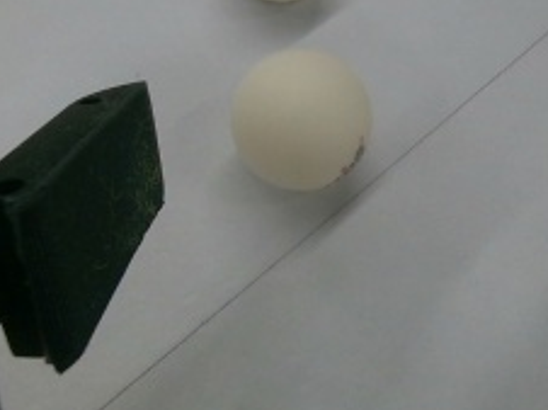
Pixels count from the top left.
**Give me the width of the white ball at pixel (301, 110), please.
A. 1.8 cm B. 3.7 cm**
B

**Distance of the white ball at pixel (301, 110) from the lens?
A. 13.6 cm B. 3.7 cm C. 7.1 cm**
A

